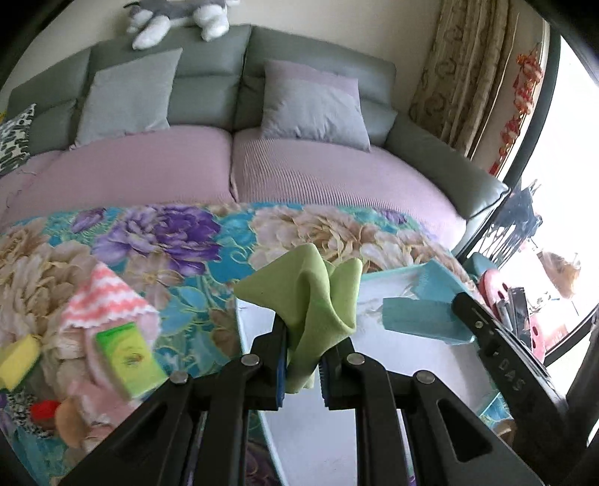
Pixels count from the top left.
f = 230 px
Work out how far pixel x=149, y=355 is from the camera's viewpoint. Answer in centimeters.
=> The depth is 16.1 cm.
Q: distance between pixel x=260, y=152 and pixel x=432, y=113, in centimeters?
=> Around 129.2 cm.
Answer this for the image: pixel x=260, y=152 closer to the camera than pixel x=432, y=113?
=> yes
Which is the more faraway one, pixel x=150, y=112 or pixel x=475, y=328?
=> Pixel x=150, y=112 is the farther one.
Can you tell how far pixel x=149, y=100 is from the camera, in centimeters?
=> Estimated at 52.2 cm.
